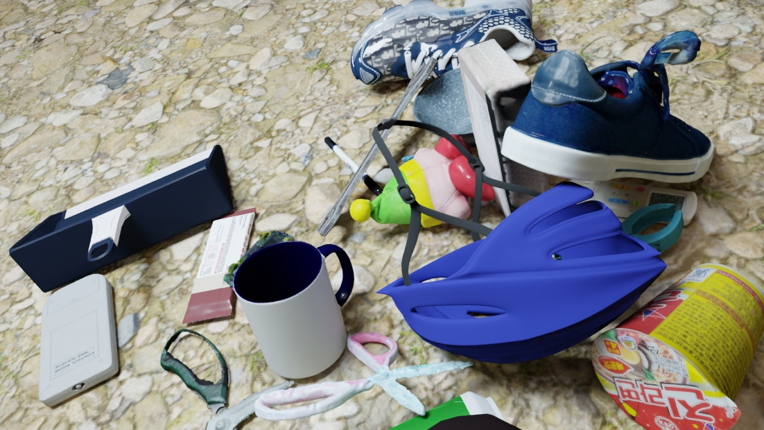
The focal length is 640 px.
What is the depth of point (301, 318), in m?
0.542
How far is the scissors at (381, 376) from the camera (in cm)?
50.5
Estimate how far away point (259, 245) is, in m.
0.671
